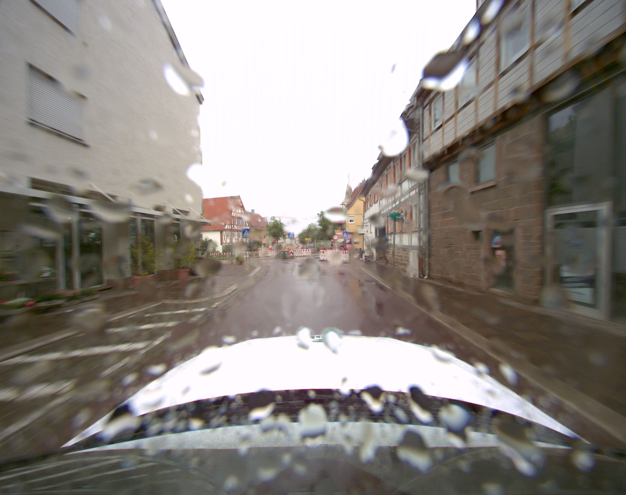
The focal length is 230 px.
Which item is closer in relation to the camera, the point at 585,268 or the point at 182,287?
the point at 585,268

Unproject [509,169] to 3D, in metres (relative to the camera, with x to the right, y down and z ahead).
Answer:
(4.89, -1.92, 5.97)

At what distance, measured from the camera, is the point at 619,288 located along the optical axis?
13.0 ft

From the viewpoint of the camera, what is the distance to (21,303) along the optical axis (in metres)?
4.63

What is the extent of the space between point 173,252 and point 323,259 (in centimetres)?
1481

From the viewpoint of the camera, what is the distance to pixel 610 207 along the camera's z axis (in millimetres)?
4100

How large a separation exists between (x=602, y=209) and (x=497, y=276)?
9.41 ft

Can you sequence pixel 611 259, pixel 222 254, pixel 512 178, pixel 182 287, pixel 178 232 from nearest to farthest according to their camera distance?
1. pixel 611 259
2. pixel 512 178
3. pixel 182 287
4. pixel 178 232
5. pixel 222 254

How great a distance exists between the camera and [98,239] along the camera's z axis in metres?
9.13

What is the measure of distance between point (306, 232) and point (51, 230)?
51106 mm

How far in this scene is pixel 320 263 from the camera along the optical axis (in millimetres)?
19273

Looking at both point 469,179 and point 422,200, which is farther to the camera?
point 422,200

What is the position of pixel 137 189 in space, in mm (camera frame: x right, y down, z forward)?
(-6454, -1987, 8402)

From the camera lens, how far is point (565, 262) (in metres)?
4.84

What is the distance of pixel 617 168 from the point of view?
402 centimetres

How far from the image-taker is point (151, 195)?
9090 mm

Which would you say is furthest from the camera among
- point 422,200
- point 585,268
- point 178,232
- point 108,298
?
point 178,232

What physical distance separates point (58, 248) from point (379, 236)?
18564 mm

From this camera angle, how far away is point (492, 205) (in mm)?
6541

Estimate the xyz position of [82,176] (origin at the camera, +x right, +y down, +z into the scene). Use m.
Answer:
(-6.52, -1.91, 6.49)

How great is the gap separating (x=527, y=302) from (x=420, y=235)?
523 cm

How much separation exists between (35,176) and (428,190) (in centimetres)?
1197

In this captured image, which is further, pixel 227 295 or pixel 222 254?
pixel 222 254
